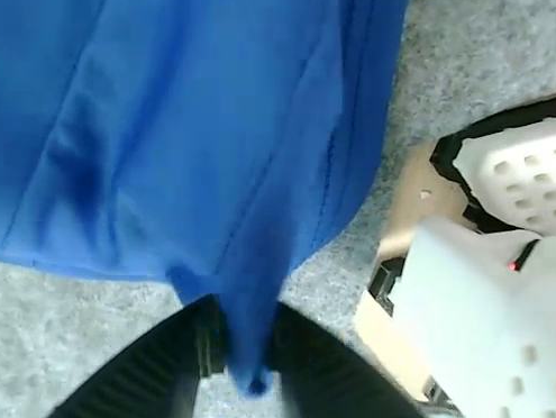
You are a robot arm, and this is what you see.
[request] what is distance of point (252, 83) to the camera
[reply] 13.4 cm
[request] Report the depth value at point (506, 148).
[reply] 16.9 cm
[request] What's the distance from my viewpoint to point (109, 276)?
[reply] 16.2 cm
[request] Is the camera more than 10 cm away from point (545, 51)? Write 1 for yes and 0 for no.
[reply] 1
